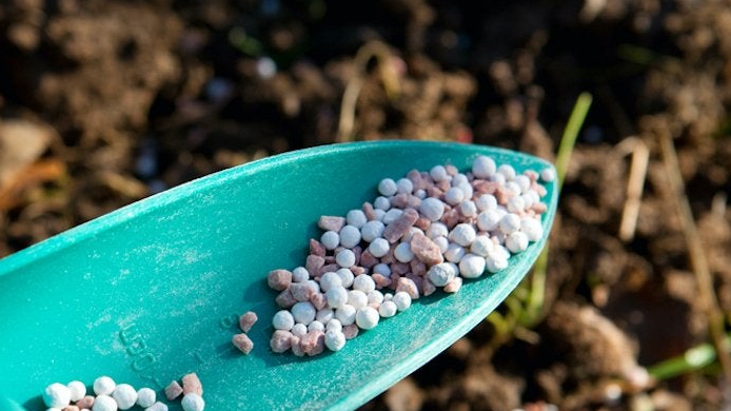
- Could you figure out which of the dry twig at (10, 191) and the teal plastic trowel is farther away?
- the dry twig
